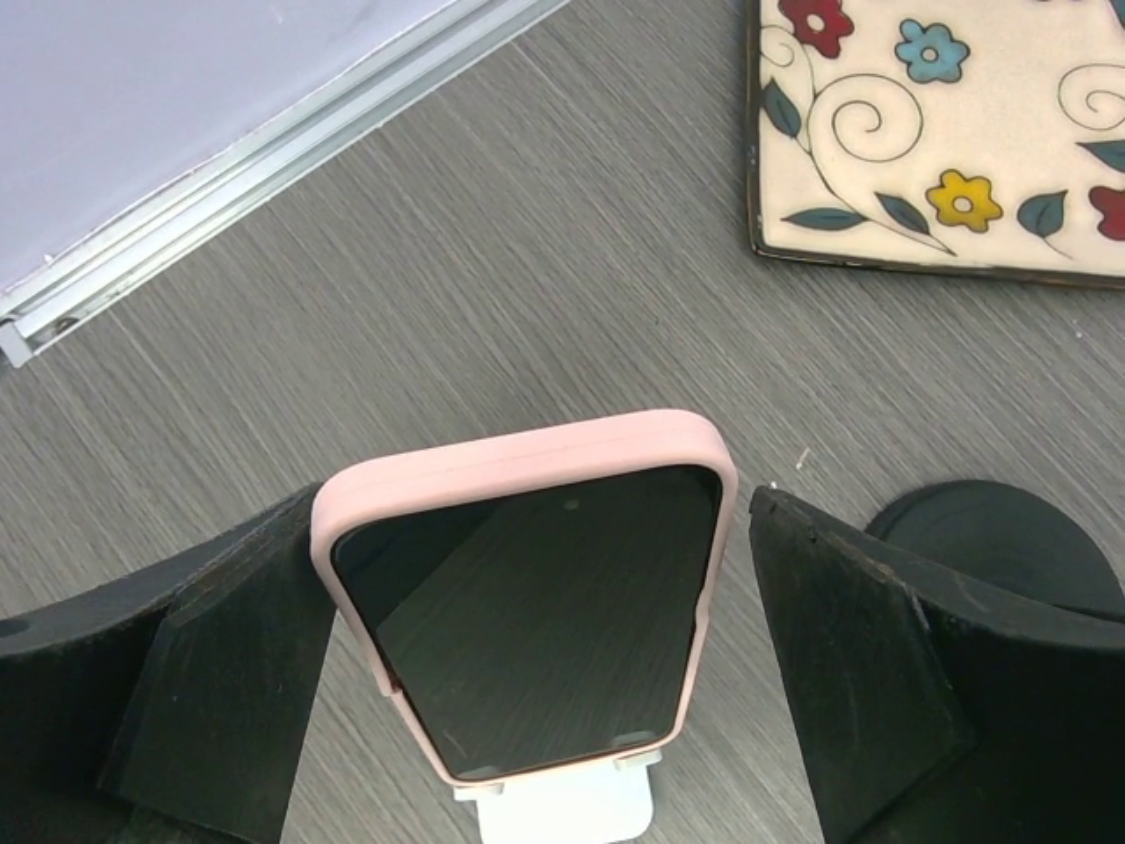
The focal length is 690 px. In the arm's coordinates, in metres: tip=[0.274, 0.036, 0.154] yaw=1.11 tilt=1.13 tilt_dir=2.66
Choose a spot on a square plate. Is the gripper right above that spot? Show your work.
Square plate: at (932, 136)
Where the gripper would land: (548, 510)
Offset right in the picture ≈ 0.183 m
Offset up in the picture ≈ 0.189 m
Picture right, in the arm's axes = (cos(yaw), sin(yaw)) = (cos(1.11), sin(1.11)) = (0.445, 0.896)
Picture up, in the arm's axes = (-sin(yaw), cos(yaw)) = (-0.896, 0.445)
Move = offset right * picture right + offset up * picture up = 0.183 * (0.445, 0.896) + 0.189 * (-0.896, 0.445) = (-0.088, 0.248) m
New position = tip + move = (0.274, 0.036) + (-0.088, 0.248) = (0.186, 0.284) m
Length of the move = sqrt((-0.088)^2 + 0.248^2) = 0.263 m
Lined up (within 0.02 m)? 0.263 >= 0.02, so no
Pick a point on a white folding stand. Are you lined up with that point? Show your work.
White folding stand: at (580, 804)
Where the gripper would land: (548, 510)
Offset right in the picture ≈ 0.018 m
Offset up in the picture ≈ -0.094 m
Picture right, in the arm's axes = (cos(yaw), sin(yaw)) = (cos(1.11), sin(1.11)) = (0.445, 0.896)
Picture up, in the arm's axes = (-sin(yaw), cos(yaw)) = (-0.896, 0.445)
Move = offset right * picture right + offset up * picture up = 0.018 * (0.445, 0.896) + (-0.094) * (-0.896, 0.445) = (0.092, -0.026) m
New position = tip + move = (0.274, 0.036) + (0.092, -0.026) = (0.366, 0.010) m
Length of the move = sqrt(0.092^2 + (-0.026)^2) = 0.096 m
Lined up (within 0.02 m)? 0.096 >= 0.02, so no
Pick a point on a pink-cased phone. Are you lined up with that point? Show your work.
Pink-cased phone: at (415, 482)
Where the gripper would land: (548, 510)
Offset right in the picture ≈ -0.022 m
Offset up in the picture ≈ -0.001 m
Picture right, in the arm's axes = (cos(yaw), sin(yaw)) = (cos(1.11), sin(1.11)) = (0.445, 0.896)
Picture up, in the arm's axes = (-sin(yaw), cos(yaw)) = (-0.896, 0.445)
Move = offset right * picture right + offset up * picture up = -0.022 * (0.445, 0.896) + (-0.001) * (-0.896, 0.445) = (-0.009, -0.020) m
New position = tip + move = (0.274, 0.036) + (-0.009, -0.020) = (0.265, 0.016) m
Length of the move = sqrt((-0.009)^2 + (-0.020)^2) = 0.022 m
Lined up (within 0.02 m)? 0.022 >= 0.02, so no
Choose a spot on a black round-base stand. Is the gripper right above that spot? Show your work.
Black round-base stand: at (990, 531)
Where the gripper would land: (548, 510)
Offset right in the picture ≈ 0.182 m
Offset up in the picture ≈ 0.007 m, ignoring height (the point only appears below the landing spot because of the viewpoint)
Picture right, in the arm's axes = (cos(yaw), sin(yaw)) = (cos(1.11), sin(1.11)) = (0.445, 0.896)
Picture up, in the arm's axes = (-sin(yaw), cos(yaw)) = (-0.896, 0.445)
Move = offset right * picture right + offset up * picture up = 0.182 * (0.445, 0.896) + 0.007 * (-0.896, 0.445) = (0.075, 0.166) m
New position = tip + move = (0.274, 0.036) + (0.075, 0.166) = (0.349, 0.202) m
Length of the move = sqrt(0.075^2 + 0.166^2) = 0.182 m
Lined up (within 0.02 m)? 0.182 >= 0.02, so no
